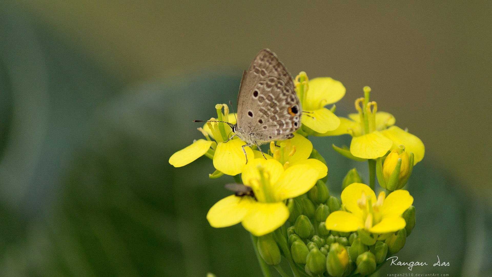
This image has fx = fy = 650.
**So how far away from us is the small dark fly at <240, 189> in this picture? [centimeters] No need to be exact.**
The distance between the lens and the small dark fly at <240, 189> is 9 centimeters.

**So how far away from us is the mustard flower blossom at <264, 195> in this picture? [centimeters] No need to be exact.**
The distance between the lens and the mustard flower blossom at <264, 195> is 9 centimeters.

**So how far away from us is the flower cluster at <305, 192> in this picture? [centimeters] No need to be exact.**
The distance between the lens and the flower cluster at <305, 192> is 9 centimeters.

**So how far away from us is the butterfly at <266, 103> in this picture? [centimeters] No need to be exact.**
The distance between the lens and the butterfly at <266, 103> is 10 centimeters.

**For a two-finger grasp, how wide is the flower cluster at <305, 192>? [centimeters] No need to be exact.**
The real-world width of the flower cluster at <305, 192> is close to 4 centimeters.

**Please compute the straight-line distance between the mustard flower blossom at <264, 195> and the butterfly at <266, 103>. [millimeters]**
Measured in 3D, the distance from the mustard flower blossom at <264, 195> to the butterfly at <266, 103> is 17 millimeters.

